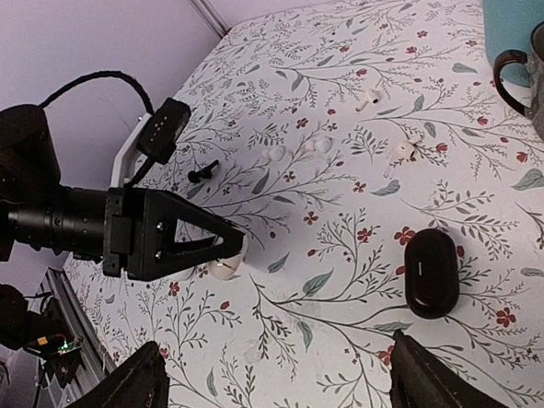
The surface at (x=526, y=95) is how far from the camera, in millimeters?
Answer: 229
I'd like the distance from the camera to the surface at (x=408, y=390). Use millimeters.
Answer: 81
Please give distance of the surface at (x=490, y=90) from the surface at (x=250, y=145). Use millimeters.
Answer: 296
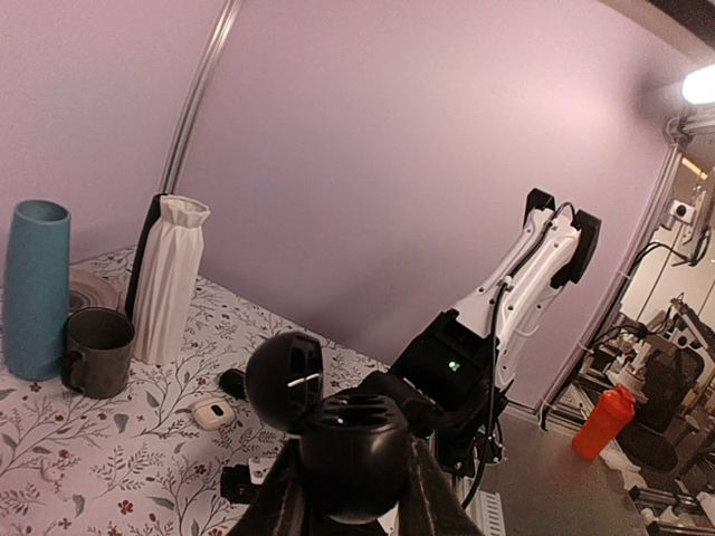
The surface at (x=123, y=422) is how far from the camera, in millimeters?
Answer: 375
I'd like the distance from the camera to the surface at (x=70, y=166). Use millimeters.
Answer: 535
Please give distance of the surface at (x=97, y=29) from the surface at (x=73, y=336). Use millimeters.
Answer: 486
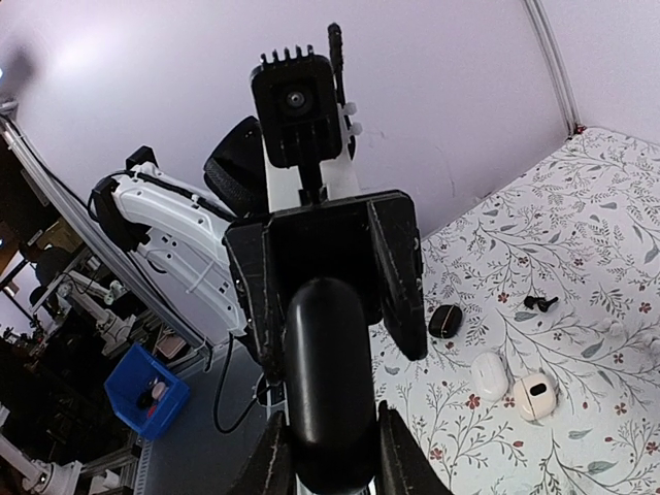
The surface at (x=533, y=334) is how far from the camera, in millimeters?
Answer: 390
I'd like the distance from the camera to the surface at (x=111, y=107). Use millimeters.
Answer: 523
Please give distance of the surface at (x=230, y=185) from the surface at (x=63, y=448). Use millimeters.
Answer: 3264
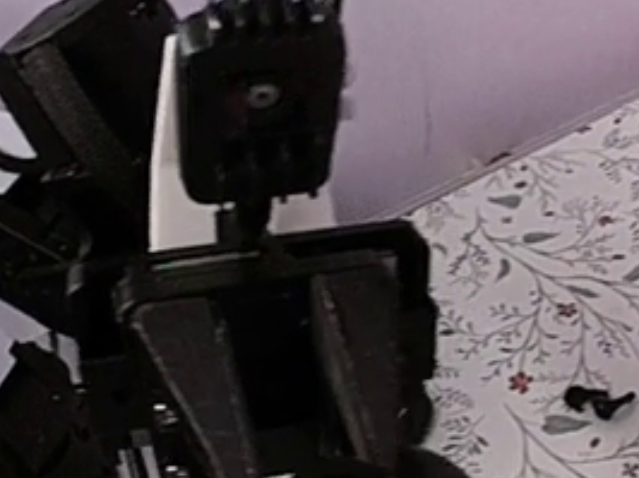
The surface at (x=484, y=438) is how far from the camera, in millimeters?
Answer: 540
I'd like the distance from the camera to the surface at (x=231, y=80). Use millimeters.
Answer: 164
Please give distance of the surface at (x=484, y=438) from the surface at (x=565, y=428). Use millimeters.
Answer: 56
